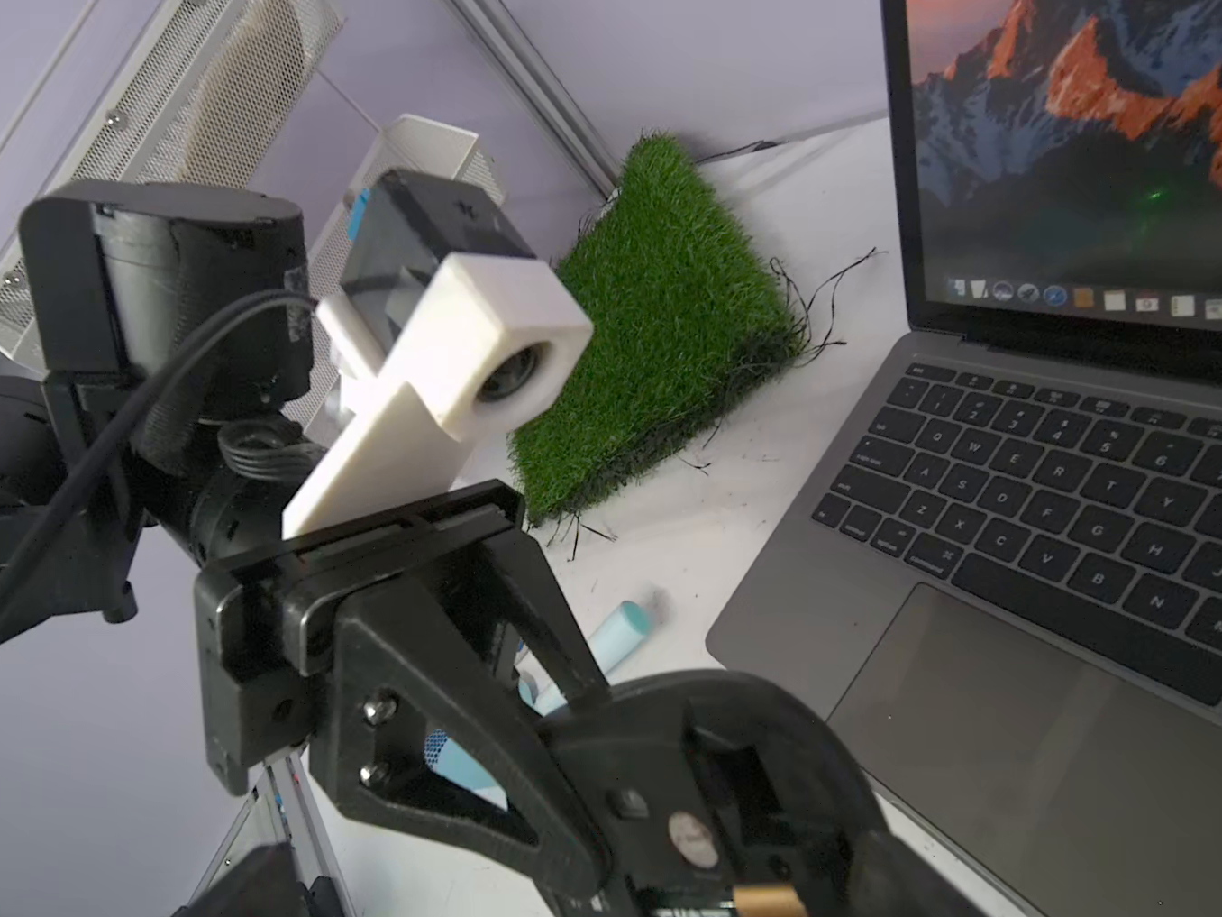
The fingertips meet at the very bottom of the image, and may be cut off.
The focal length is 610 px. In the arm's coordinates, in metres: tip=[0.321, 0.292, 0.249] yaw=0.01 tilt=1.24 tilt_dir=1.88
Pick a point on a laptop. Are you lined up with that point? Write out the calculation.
Laptop: at (1091, 583)
Spot straight below the gripper: (704, 910)
Gap right in the image ≈ 0.096 m
Gap up in the image ≈ 0.122 m
Image right, in the arm's axes = (cos(yaw), sin(yaw)) = (cos(0.01), sin(0.01)) = (1.000, 0.010)
Image up, in the arm's axes = (-sin(yaw), cos(yaw)) = (-0.010, 1.000)
Move = gap right · image right + gap up · image up = 0.096 · (1.000, 0.010) + 0.122 · (-0.010, 1.000) = (0.095, 0.123) m
New position = tip + move = (0.321, 0.292) + (0.095, 0.123) = (0.416, 0.415) m
Length of the move = √(0.095² + 0.123²) = 0.155 m
Lined up (within 0.02 m)? 0.155 ≥ 0.02, so no
